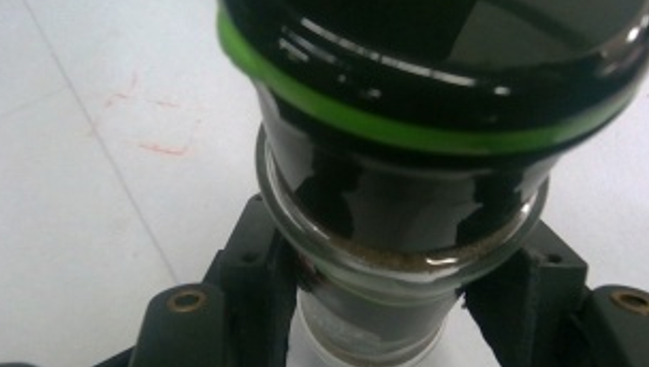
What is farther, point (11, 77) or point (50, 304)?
point (11, 77)

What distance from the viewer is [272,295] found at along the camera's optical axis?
7.3 cm

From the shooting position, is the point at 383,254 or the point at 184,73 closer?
the point at 383,254

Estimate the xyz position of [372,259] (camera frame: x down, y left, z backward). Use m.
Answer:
(0.010, -0.007, -0.063)

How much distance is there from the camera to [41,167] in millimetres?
183

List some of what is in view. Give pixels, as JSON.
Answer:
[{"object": "glossy black lid", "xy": [442, 37]}]

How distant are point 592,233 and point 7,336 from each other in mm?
195

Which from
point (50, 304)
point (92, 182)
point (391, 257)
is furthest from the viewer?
point (92, 182)

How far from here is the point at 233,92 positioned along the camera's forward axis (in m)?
0.198

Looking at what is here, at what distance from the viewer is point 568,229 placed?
0.513 feet

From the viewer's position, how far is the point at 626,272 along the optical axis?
147 millimetres

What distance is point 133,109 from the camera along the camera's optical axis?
0.645ft

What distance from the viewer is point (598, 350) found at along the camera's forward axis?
61 millimetres

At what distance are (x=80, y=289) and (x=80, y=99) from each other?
0.087 m

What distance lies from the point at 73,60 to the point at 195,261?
0.121 m

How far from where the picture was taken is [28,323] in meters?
0.150

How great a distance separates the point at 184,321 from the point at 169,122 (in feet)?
0.467

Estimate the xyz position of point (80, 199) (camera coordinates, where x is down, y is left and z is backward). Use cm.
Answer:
(0.6, 9.1, -17.4)
